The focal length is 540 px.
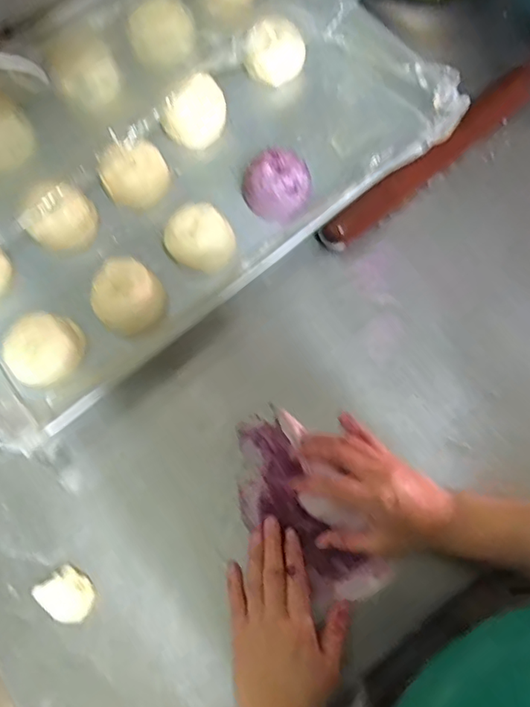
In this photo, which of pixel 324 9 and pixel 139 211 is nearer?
pixel 139 211

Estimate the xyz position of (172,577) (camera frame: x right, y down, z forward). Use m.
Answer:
(-0.086, 0.209, 0.500)

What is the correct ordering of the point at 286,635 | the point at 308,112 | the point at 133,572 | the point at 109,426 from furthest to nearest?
1. the point at 308,112
2. the point at 109,426
3. the point at 133,572
4. the point at 286,635

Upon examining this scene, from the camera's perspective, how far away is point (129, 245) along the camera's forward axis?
0.587 m

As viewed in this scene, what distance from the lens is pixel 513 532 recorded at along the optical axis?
424 mm

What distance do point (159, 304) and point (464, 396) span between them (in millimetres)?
319

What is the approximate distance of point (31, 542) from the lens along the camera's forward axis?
1.655ft

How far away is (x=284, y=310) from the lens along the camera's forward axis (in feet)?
1.863

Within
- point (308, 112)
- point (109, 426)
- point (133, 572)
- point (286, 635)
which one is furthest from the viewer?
point (308, 112)

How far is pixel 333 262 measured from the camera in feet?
1.907

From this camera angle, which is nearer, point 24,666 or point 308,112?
point 24,666

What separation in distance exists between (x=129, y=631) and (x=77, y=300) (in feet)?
1.064

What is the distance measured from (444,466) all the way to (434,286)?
0.195 metres

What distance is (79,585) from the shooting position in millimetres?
476

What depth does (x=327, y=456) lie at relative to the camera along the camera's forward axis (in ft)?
1.575

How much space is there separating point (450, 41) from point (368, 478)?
1.926 feet

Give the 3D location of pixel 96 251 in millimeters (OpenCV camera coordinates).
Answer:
(-183, -111, 583)

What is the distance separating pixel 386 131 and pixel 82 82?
348 millimetres

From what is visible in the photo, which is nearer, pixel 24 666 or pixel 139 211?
pixel 24 666

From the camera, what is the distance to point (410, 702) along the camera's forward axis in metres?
0.374

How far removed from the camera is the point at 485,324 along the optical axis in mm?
567

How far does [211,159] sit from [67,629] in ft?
1.672

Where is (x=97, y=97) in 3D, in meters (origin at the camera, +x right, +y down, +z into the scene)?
(-0.192, -0.293, 0.616)
